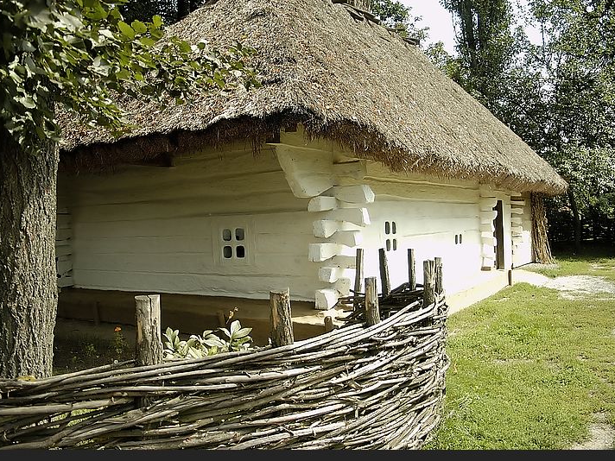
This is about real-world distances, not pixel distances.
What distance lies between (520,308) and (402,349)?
18.8ft

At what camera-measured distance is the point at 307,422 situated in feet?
9.12

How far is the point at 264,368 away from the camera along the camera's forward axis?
2.63m

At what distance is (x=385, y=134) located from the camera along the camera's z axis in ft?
18.1

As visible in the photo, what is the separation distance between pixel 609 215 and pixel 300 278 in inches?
511

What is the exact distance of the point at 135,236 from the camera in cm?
784

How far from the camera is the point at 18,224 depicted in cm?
311

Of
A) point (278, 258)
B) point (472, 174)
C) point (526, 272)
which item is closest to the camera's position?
point (278, 258)

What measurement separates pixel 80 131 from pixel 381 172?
3.63m

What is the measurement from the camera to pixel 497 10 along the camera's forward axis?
824 inches

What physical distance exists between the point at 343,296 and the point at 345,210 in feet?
3.17

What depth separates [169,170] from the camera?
7.16m

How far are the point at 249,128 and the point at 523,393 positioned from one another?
335 cm

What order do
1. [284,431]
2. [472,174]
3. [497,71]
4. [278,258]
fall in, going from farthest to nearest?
1. [497,71]
2. [472,174]
3. [278,258]
4. [284,431]

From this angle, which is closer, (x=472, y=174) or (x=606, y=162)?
(x=472, y=174)

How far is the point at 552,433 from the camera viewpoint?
150 inches

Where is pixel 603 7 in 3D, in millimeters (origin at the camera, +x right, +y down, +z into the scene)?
(9547, -7206, 17448)

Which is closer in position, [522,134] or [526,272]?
[526,272]

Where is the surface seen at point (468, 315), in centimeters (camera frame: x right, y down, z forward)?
(241, 127, 815)

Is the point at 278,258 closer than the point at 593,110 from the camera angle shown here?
Yes

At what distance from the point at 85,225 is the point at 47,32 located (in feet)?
22.3

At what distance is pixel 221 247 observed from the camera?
6.86m
